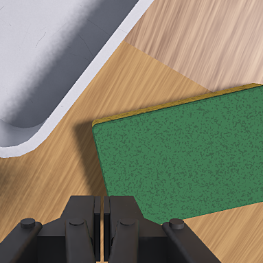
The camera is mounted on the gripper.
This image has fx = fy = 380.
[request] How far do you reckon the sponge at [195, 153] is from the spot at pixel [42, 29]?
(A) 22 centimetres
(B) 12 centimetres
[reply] (B)
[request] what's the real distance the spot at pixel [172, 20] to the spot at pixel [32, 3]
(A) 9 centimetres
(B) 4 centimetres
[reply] (A)
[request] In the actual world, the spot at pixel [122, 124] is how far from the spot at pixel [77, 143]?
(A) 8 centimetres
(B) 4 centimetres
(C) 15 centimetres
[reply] (B)
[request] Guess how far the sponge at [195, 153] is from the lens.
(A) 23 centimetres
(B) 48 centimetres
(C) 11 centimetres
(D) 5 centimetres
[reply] (A)
